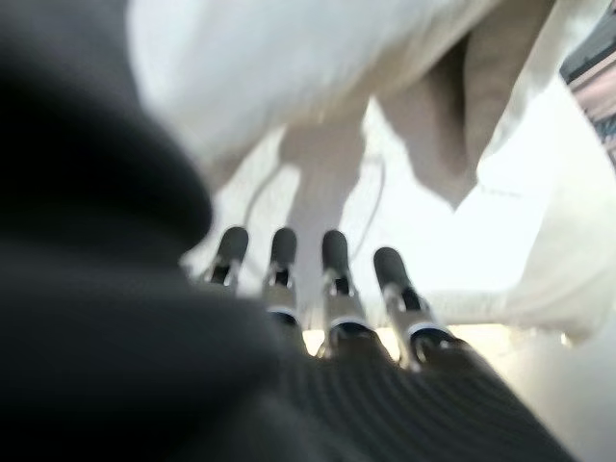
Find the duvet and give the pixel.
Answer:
(290, 67)

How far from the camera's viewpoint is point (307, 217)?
269 mm
